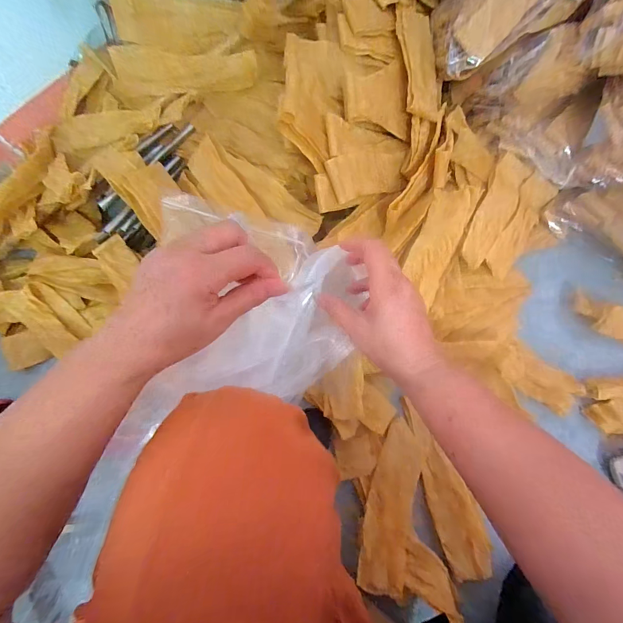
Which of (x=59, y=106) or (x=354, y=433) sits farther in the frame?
(x=59, y=106)

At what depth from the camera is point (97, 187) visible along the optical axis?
27.11 inches

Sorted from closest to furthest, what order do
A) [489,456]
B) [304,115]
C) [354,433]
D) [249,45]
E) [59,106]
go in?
[489,456] < [304,115] < [354,433] < [249,45] < [59,106]

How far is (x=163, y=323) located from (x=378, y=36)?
2.765 ft

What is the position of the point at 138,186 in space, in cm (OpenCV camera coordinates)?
(-32.3, -23.3, 59.4)

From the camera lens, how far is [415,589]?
0.518m

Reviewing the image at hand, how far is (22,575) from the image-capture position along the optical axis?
0.669 ft

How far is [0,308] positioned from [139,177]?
0.472 metres

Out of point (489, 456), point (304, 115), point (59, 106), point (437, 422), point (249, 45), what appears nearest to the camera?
point (489, 456)

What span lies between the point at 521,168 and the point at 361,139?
1.308 ft

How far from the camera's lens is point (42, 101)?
2.621ft

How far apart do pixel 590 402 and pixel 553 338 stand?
14.6cm

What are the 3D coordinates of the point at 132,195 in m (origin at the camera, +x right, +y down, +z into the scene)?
(-0.345, -0.223, 0.612)

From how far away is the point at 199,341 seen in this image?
0.224 meters

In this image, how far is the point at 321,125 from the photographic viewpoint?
606 mm

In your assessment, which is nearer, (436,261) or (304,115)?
(304,115)

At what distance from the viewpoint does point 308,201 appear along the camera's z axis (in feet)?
2.360

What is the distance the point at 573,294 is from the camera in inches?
28.19

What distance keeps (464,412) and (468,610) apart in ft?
1.655

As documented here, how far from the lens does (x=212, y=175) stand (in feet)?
2.151

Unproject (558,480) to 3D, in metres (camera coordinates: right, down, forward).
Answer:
(0.155, 0.106, 0.200)

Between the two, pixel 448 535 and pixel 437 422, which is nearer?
pixel 437 422

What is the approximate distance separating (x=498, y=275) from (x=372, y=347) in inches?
20.67
